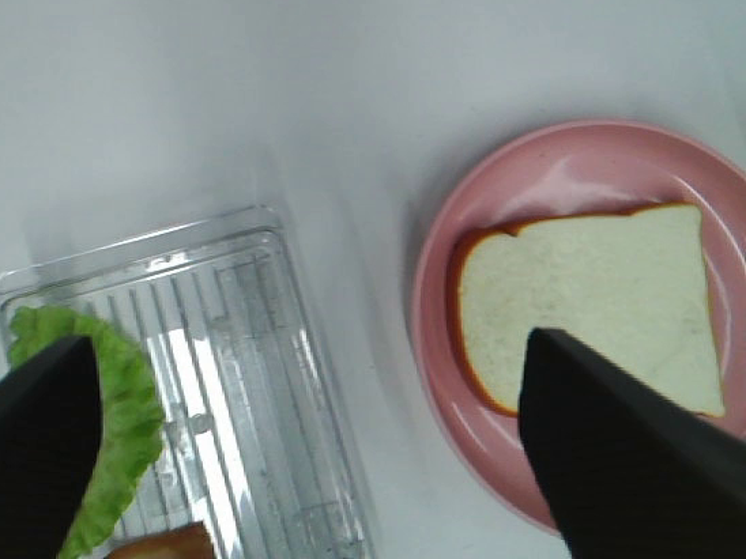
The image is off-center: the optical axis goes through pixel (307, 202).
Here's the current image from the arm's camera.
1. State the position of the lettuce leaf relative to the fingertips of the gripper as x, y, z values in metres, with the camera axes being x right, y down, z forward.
(-0.088, 0.077, 0.221)
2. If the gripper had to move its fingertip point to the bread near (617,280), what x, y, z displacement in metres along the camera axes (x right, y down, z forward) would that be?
(0.156, 0.008, 0.221)
